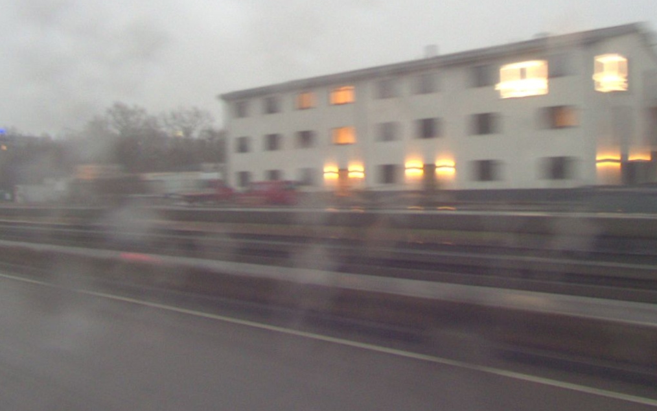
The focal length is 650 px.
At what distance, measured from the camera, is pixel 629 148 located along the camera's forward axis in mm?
39259

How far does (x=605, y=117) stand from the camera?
118ft

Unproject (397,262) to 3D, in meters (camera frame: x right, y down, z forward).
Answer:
(0.80, 0.64, 7.41)

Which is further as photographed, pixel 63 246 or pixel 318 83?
pixel 318 83

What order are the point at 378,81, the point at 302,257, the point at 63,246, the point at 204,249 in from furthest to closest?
the point at 378,81 > the point at 63,246 > the point at 204,249 > the point at 302,257

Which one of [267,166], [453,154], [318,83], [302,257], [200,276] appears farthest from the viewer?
[267,166]

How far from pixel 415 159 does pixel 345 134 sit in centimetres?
658

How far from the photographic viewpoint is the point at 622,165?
105ft

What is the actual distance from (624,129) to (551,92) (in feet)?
18.8

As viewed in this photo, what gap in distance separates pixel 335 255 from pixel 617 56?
3554 cm

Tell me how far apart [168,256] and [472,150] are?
3277 centimetres

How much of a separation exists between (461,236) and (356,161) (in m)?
40.1

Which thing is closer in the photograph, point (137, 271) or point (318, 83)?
point (137, 271)

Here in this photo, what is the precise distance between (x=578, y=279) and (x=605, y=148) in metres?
33.0

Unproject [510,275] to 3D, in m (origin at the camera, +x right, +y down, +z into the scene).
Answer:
(1.81, 0.68, 6.36)

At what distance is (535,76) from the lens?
3756cm

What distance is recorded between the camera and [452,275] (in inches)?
266

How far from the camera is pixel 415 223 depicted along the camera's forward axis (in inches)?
288

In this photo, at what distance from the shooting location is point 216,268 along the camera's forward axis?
32.2 ft

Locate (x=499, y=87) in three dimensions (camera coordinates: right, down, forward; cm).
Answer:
(1050, -707, 3916)

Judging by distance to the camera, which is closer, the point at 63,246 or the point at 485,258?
the point at 485,258

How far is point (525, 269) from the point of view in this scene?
6260mm

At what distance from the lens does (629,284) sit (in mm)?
5620
